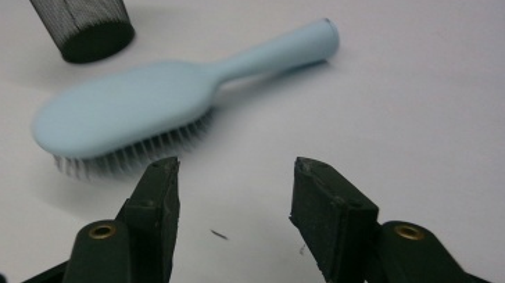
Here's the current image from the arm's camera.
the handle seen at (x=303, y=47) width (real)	2.2 centimetres
